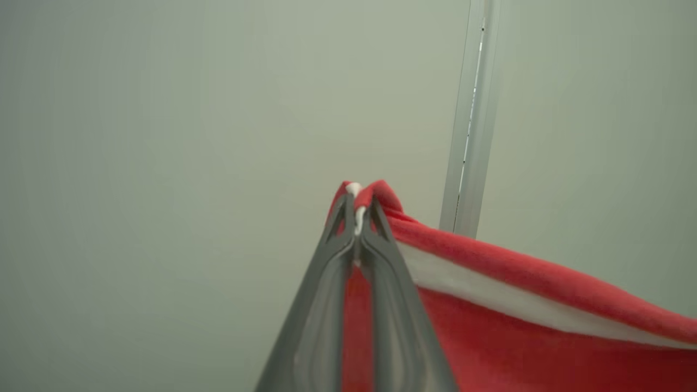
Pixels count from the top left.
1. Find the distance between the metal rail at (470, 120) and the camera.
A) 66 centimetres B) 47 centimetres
B
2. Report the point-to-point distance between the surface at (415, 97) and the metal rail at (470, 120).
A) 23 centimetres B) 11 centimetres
B
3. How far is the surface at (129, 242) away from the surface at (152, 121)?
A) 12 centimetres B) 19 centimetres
B
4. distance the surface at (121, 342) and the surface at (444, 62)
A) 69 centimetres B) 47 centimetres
A
